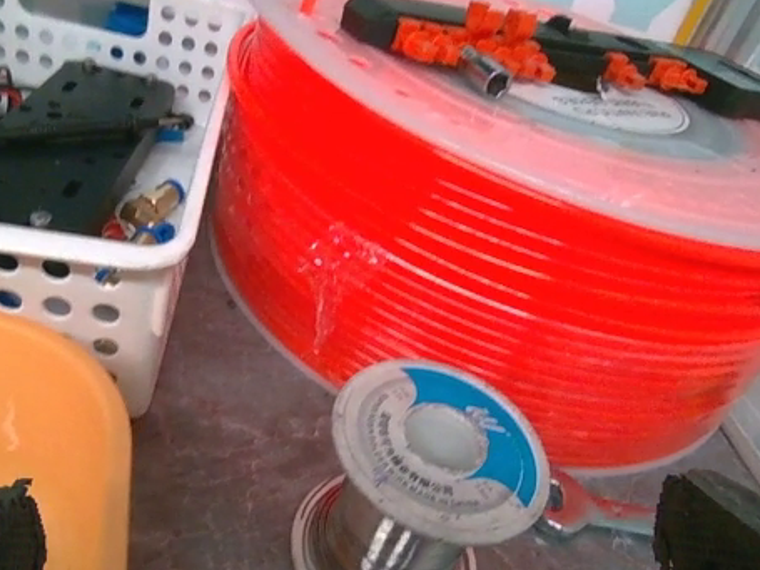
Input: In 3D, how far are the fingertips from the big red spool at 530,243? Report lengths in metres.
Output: About 0.136 m.
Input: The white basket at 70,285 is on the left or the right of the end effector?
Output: Left.
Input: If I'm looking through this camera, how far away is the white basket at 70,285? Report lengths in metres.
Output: About 0.189 m.
